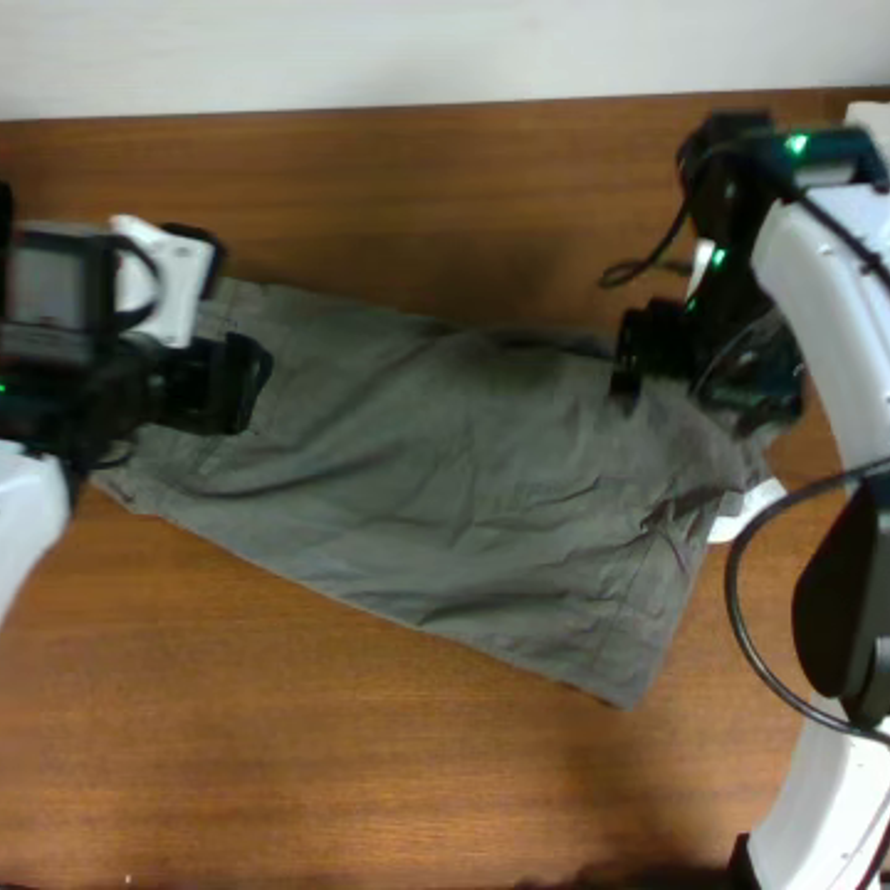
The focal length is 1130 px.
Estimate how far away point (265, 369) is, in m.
0.803
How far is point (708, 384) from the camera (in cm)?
76.0
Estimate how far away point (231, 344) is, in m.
0.738
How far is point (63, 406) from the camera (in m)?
0.566
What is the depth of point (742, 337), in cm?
72.3
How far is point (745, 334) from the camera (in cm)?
72.4
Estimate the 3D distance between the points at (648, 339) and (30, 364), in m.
0.412
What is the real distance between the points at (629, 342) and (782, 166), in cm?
20.7
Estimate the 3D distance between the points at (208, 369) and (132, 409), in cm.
6.1
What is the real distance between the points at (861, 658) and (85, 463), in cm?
38.9
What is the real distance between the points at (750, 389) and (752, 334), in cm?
5.3
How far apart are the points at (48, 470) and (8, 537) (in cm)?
4.1
